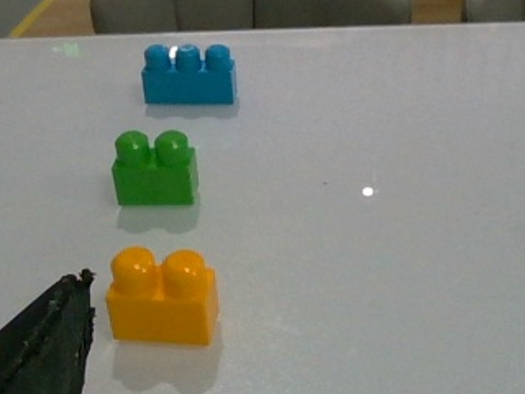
<question>is the blue brick located at 191,79 over 8.6 centimeters wide
(yes/no)</question>
<answer>No.</answer>
<question>Estimate the distance from the camera to the blue brick located at 191,79. Report lengths in centimeters.</question>
<answer>69.6 centimeters.</answer>
<question>How long is the blue brick located at 191,79 in actual size? Report lengths in centimeters.</question>
<answer>10.1 centimeters.</answer>
